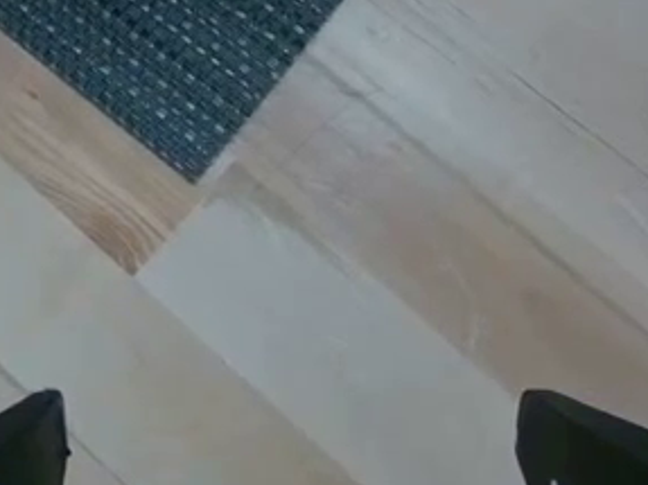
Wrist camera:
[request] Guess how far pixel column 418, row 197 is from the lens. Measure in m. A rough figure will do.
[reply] I'd estimate 0.20 m.
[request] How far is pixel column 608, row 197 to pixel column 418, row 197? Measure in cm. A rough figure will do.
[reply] Close to 5 cm.
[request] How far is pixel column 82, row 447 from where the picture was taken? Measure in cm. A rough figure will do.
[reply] About 19 cm from the camera.
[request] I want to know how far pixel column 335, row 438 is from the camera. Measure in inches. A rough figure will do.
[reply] Maybe 8 in.
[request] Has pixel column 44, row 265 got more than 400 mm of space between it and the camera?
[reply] No
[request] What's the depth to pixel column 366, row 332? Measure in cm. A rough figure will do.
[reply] Depth: 20 cm.
